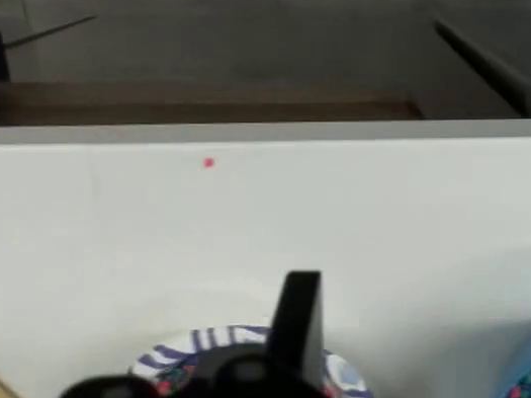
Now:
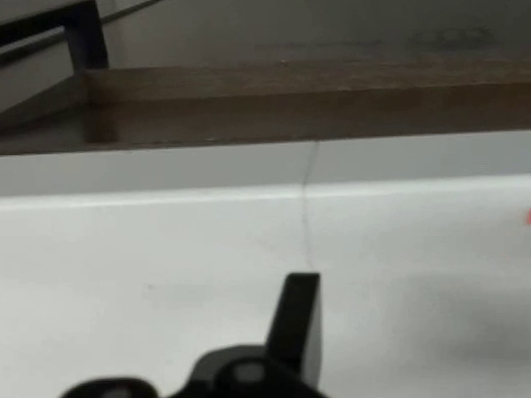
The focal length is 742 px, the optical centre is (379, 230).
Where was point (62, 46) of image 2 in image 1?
out of view
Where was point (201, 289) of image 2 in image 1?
[37, 198]
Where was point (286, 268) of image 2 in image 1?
[82, 188]
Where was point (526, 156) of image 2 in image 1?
[209, 134]
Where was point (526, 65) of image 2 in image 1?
[304, 91]
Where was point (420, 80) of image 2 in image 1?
[231, 98]
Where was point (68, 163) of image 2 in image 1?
out of view
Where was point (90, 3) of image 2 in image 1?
out of view
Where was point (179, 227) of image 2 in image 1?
[24, 164]
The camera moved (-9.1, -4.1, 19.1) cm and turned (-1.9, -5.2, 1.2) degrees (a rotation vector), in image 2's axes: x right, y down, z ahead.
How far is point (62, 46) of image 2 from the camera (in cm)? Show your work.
In image 1: out of view, so can't triangulate
Depth by eye ≈ 46.3 cm
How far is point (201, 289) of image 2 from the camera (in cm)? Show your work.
In image 1: (37, 198)
Lens distortion: small
Without the rotation = (37, 198) rotated by (1.9, 5.2, -1.2) degrees = (114, 181)
Shift in y = 181 − 289 = -108 px
Pixels from centre = 181 − 230 = -49 px
Depth = (focal length × move down − pixels from centre × move ahead) / shift = (742 × (-4.1) − (-49) × 19.1) / (-108) = (-3042.2 − (-935.9)) / (-108) = -2106.3 / (-108) = 19.5 cm
